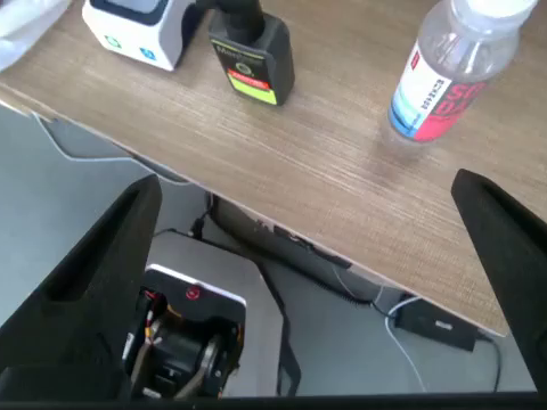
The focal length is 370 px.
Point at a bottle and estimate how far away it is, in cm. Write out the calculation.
Position in the image: (465, 47)
Endpoints: (415, 45), (490, 77)
Span in pixels = sqrt((490 - 415)^2 + (77 - 45)^2) = 82 px
True span ≈ 4.9 cm
Depth = focal length * true span / span in pixels = 370 * 4.9 / 82 = 22.1 cm
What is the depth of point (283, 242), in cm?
112.9
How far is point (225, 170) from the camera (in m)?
0.407
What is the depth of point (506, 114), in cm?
39.0
